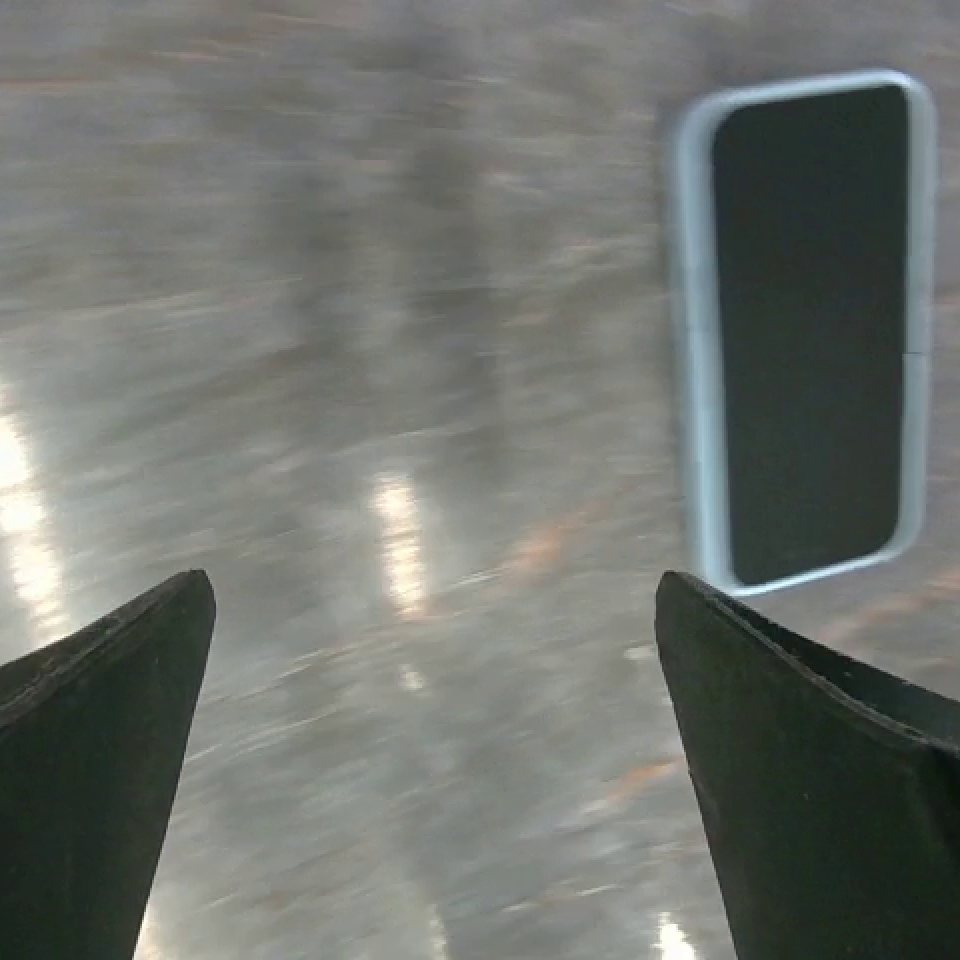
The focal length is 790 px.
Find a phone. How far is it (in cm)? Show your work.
Position in the image: (803, 179)
Endpoints: (803, 79), (803, 581)
Size in pixels = 581 - 79 = 502 px
Actual size ≈ 15.3 cm
Depth = focal length · actual size / size in pixels = 790 · 15.3 / 502 = 24.1 cm
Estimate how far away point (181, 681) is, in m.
0.133
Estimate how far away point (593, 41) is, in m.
0.212
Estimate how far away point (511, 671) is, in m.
0.260
